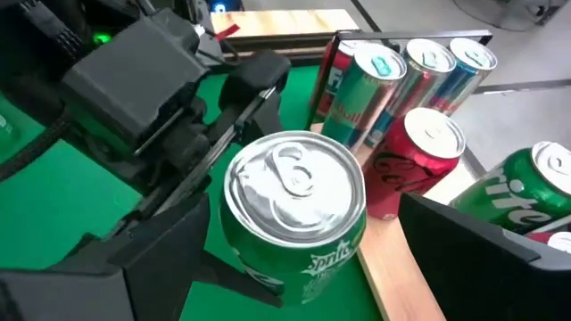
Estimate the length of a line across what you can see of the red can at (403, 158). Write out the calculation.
True span ≈ 6.1 cm
Edges: (385, 136), (428, 188)
Span in pixels = √((428 − 385)² + (188 − 136)²) = 67 px
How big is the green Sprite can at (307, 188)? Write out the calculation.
True span ≈ 6.9 cm
Edges: (242, 265), (343, 147)
Span in pixels = √((343 − 242)² + (265 − 147)²) = 155 px
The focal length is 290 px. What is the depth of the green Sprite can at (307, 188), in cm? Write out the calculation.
Depth = focal length × true span ÷ span in pixels = 290 × 6.9 ÷ 155 = 12.9 cm
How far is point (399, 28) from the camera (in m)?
2.21
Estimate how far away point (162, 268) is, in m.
0.07
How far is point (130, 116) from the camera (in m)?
0.10
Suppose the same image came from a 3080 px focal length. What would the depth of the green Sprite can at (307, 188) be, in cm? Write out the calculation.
Depth = focal length × true span ÷ span in pixels = 3080 × 6.9 ÷ 155 = 137.1 cm
